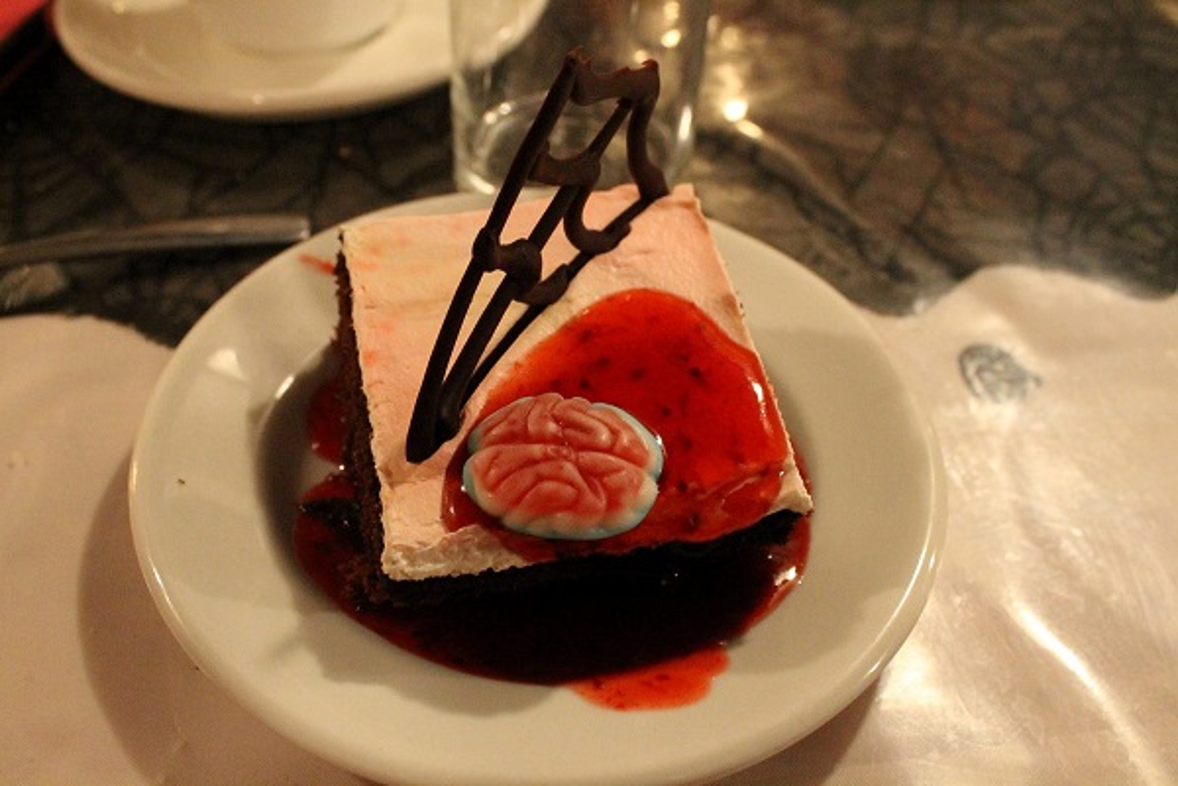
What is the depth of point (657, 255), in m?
0.301
